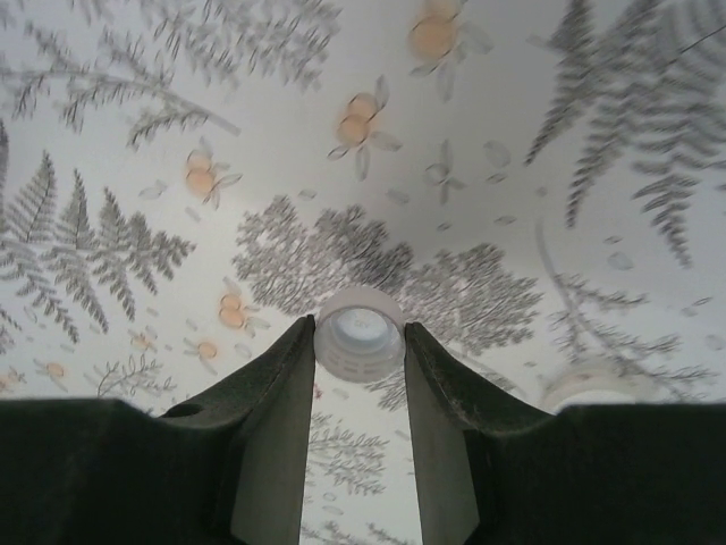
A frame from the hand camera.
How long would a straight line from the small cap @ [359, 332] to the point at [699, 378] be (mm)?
137mm
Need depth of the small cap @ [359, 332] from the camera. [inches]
6.1in
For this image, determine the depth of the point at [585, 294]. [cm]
16.5cm
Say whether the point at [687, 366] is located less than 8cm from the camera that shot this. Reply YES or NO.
NO
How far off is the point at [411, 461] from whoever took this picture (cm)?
21.9cm
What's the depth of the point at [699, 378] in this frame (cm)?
17.4cm
